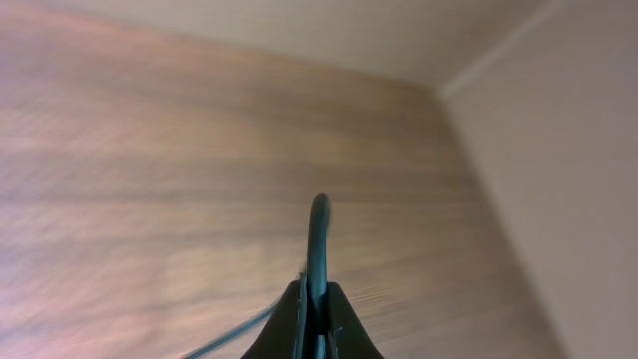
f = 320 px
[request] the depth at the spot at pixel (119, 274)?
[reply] The spot at pixel (119, 274) sits about 27.4 cm away.
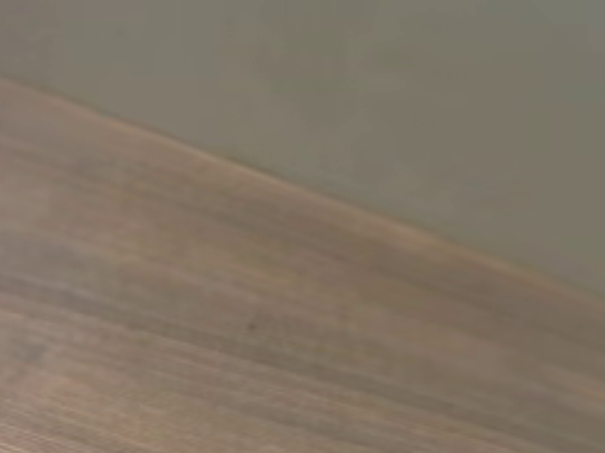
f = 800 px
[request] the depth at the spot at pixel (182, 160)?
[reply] The spot at pixel (182, 160) sits about 59.3 cm away.
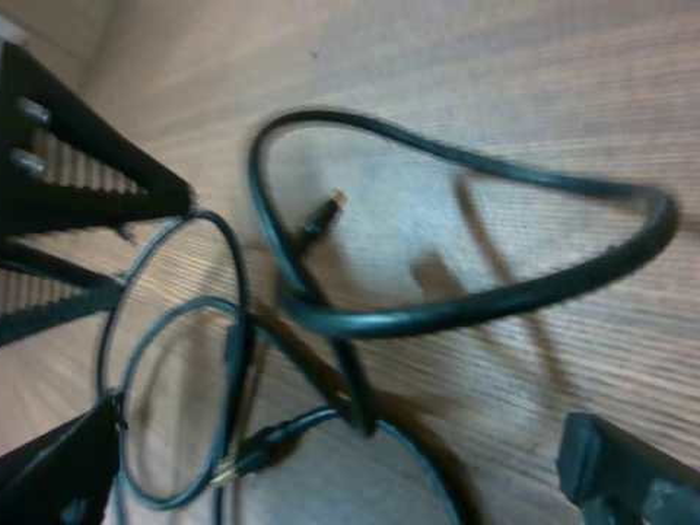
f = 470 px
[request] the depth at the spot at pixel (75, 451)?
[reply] The spot at pixel (75, 451) sits about 7.9 cm away.
